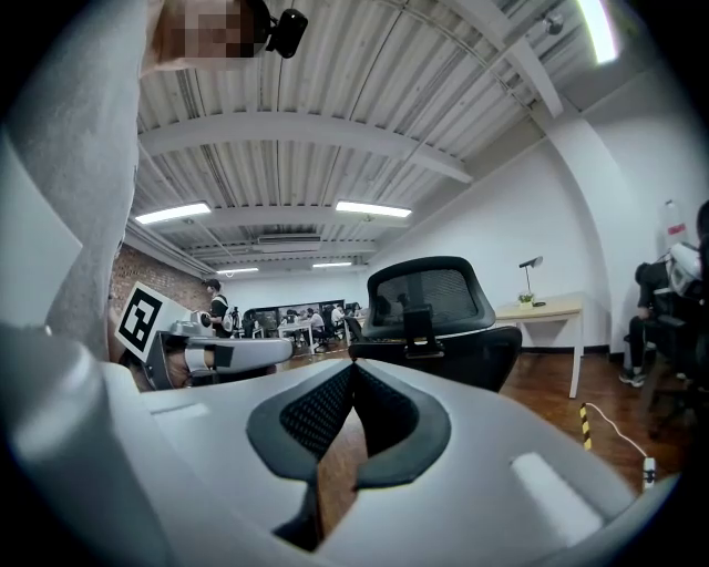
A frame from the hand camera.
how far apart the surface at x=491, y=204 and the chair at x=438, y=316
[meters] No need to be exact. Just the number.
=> 2.7
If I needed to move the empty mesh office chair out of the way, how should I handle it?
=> Hold it firmly by the frame of its backrest and move it slowly, keeping clear of the cable on the floor.
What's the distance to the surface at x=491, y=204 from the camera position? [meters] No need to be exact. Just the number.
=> 2.0
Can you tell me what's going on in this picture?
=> A wide fisheye view from a gripper shows a bright office with a corrugated ceiling, a black mesh chair, a table with a lamp, and people working in the background.
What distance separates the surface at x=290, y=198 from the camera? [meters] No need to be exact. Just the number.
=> 2.6
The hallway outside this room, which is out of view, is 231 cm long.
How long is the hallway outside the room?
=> 231 cm
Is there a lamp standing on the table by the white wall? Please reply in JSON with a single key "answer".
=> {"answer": "yes"}
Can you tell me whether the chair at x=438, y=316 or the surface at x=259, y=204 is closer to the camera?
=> chair at x=438, y=316
